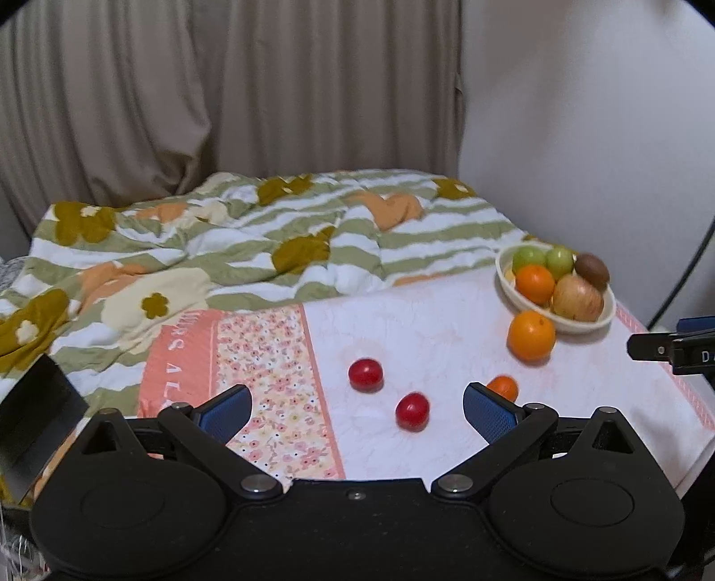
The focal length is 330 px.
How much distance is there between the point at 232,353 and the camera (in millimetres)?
359

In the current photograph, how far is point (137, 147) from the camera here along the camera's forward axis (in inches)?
39.01

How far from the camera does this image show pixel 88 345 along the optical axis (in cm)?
57.3

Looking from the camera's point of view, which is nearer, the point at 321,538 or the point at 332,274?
the point at 321,538

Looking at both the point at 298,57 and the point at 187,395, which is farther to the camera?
the point at 298,57

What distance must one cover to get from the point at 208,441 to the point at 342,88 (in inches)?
58.23

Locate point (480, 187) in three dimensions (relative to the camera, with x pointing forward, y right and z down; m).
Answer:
(1.341, 0.542, -0.550)

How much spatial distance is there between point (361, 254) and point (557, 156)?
2.534ft

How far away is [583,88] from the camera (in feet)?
2.200

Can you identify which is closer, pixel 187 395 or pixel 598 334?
pixel 187 395

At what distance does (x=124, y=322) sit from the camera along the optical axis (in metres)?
0.613

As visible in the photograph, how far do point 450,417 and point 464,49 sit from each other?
153.4 centimetres

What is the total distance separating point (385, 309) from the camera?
41.8 cm

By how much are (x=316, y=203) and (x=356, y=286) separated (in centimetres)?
49.8

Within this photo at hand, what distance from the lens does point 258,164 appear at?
1.338 m

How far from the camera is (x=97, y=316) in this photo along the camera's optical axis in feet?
1.988

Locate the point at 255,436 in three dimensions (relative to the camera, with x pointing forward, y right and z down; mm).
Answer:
(284, -95, 115)

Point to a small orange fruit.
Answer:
(504, 387)
